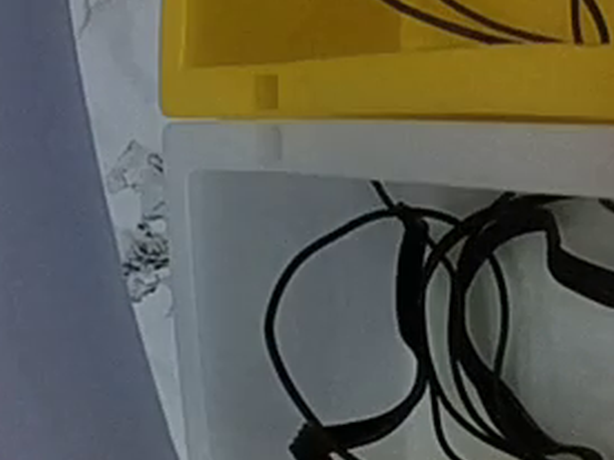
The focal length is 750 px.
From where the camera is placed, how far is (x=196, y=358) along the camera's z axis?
168 mm

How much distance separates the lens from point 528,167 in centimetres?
10.6

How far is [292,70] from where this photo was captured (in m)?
0.136

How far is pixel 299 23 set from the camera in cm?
17.0

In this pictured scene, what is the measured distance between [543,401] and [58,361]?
25.9cm

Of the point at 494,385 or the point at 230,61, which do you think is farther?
the point at 494,385

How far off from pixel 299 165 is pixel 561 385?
10.1 cm

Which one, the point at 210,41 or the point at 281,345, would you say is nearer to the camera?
the point at 210,41

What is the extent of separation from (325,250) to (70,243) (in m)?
0.240

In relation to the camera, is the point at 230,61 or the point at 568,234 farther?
the point at 568,234

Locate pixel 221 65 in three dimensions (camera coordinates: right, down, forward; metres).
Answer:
(-0.019, -0.035, 0.158)

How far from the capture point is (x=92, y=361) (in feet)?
1.238

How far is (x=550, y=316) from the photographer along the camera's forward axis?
18.8 centimetres

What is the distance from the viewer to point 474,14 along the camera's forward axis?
182mm

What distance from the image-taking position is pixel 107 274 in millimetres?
394

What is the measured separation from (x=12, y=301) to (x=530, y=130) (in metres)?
0.314

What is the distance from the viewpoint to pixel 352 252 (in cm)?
18.7

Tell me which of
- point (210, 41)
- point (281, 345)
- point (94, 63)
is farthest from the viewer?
point (94, 63)

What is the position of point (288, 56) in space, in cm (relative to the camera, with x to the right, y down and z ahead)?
(-0.5, -3.9, 16.8)

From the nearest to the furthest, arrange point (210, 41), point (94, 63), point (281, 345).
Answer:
point (210, 41) < point (281, 345) < point (94, 63)

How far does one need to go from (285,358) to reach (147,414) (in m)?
0.235

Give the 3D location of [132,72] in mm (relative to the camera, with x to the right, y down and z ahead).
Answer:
(-74, -65, 305)

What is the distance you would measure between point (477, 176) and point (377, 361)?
10.2 cm
